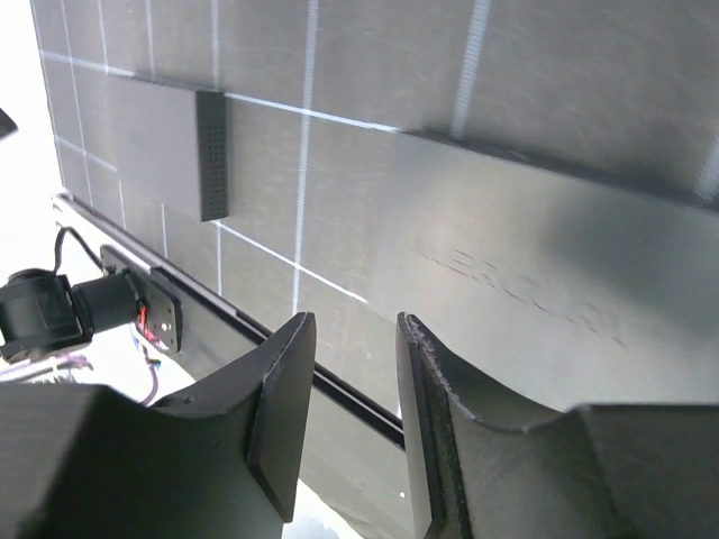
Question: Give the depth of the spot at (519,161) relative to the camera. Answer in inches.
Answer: 7.2 in.

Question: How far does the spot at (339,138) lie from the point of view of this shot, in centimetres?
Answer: 26.6 cm.

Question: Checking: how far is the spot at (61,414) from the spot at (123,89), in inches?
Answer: 17.4 in.

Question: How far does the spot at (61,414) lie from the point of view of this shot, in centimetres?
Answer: 3.3 cm.

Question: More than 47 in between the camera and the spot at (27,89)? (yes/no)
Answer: No.

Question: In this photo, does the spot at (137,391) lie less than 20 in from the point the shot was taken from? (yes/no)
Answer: No.

